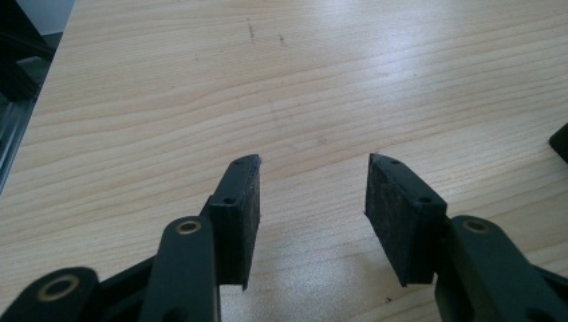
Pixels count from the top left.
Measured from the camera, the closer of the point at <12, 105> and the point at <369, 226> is the point at <369, 226>.
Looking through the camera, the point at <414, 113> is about 16.7 cm away.
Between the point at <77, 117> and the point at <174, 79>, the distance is 6.5 cm.
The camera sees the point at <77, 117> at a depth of 18.2 cm.
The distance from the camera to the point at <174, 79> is 19.8 cm.
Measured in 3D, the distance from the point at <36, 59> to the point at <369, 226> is 163.3 cm.
